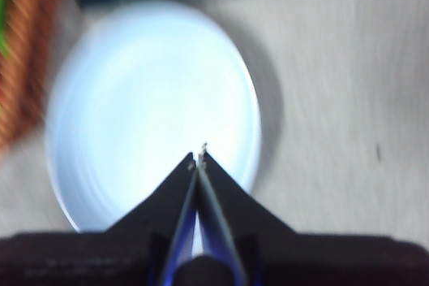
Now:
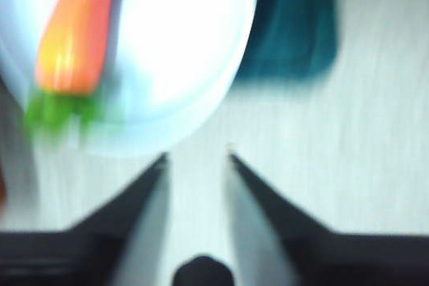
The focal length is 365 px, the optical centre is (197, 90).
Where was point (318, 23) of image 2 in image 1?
out of view
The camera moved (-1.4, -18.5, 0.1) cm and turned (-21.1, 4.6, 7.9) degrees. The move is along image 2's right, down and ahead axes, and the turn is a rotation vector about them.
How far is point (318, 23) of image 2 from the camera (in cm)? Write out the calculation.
Match in image 1: out of view, so can't triangulate
Depth ≈ 19.7 cm
